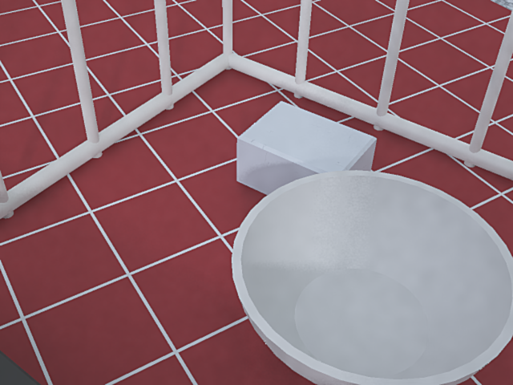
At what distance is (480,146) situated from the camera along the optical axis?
0.286 meters

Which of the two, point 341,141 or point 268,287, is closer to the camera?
point 268,287

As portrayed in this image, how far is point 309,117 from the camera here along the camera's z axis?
10.80 inches

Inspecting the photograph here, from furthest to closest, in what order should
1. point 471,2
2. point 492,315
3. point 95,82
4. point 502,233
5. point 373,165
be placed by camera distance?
point 471,2
point 95,82
point 373,165
point 502,233
point 492,315

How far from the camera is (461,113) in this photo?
327mm

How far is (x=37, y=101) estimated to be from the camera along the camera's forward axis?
1.066 ft

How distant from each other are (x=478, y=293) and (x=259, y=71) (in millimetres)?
177

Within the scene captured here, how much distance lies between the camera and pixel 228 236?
0.839 ft

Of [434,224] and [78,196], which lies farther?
[78,196]

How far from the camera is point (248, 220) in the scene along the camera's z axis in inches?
8.42

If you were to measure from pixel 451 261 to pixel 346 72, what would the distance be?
0.161 metres

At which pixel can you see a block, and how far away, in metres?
(298,148), 0.257 metres

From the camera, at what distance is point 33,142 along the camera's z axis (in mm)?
299

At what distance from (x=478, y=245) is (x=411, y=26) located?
22.2 centimetres

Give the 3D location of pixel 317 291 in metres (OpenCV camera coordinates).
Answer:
(0.022, 0.036, 0.230)

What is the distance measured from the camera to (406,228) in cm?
23.6

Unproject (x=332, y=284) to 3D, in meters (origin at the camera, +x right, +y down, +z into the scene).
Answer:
(0.028, 0.034, 0.233)

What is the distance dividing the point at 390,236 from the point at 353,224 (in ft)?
0.048
